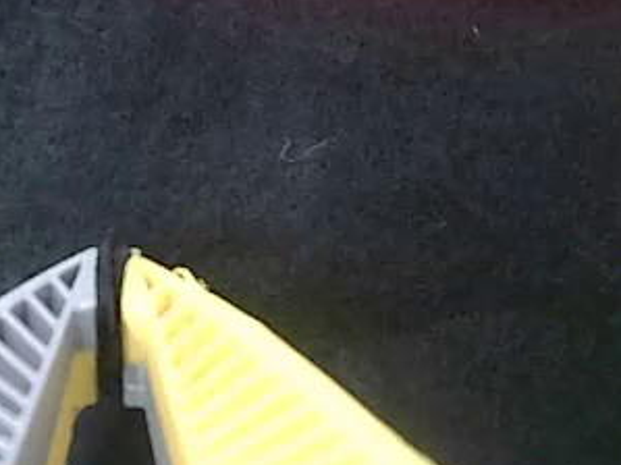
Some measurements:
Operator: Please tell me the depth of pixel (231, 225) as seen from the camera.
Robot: Roughly 14.3 cm from the viewpoint.
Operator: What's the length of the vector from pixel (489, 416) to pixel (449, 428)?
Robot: It comes to 0.6 cm.
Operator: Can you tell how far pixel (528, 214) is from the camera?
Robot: Around 15.0 cm.
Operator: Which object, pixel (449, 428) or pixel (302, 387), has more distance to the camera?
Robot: That would be pixel (449, 428).
